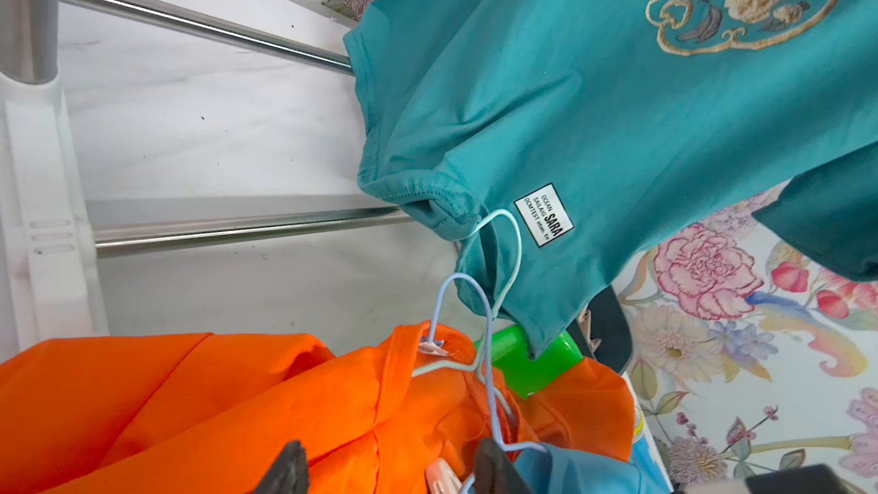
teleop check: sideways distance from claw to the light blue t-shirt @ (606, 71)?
6.9 inches right.
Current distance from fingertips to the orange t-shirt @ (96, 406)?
Approximately 4.3 inches.
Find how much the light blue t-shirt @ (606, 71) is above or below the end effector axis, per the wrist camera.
2.5 inches up.
